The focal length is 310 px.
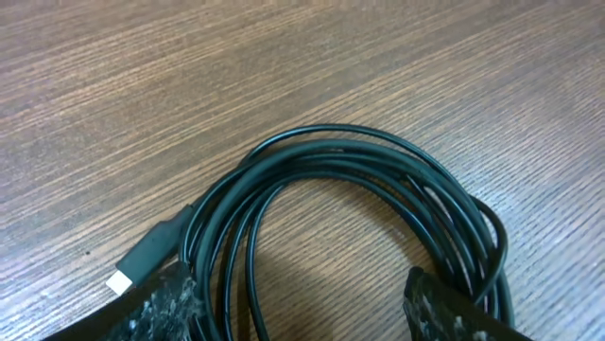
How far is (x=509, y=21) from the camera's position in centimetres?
19.9

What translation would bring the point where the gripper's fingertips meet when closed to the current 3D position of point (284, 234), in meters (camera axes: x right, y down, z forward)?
(-0.007, -0.007, 0.036)

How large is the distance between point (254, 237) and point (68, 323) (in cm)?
7.4

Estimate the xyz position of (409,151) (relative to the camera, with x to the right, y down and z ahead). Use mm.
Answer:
(51, -10, 146)

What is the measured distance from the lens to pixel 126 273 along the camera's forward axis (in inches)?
4.60

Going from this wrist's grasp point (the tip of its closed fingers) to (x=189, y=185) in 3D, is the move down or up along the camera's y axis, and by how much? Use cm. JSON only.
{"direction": "up", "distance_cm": 2.8}

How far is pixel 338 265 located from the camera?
129mm

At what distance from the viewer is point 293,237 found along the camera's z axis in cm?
13.2

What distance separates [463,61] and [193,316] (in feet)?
0.633

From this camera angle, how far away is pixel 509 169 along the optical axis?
0.155m

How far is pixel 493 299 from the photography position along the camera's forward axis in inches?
4.60

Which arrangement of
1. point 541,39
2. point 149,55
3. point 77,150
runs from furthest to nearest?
1. point 541,39
2. point 149,55
3. point 77,150

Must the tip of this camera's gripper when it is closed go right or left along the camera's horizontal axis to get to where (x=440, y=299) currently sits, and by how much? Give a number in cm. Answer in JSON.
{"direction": "right", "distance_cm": 3.5}

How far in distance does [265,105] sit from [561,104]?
0.170 meters

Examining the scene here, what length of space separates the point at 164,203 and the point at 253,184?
1.59 inches

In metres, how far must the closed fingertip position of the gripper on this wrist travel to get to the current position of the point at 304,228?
0.039

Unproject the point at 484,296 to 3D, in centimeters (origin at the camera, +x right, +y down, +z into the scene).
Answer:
(6.8, 4.7, 11.4)

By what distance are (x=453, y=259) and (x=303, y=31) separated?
14.2 centimetres

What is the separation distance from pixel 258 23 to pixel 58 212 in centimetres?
13.8

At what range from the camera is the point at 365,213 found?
139 millimetres

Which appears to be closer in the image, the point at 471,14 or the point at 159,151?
the point at 159,151

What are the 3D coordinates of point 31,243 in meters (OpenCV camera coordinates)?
(-0.108, 0.029, 0.121)

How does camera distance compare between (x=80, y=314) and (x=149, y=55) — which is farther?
(x=149, y=55)

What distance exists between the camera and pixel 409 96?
167 millimetres

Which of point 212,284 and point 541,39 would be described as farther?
point 541,39

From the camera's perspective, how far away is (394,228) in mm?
137

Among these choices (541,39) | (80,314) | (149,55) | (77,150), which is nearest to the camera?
(80,314)
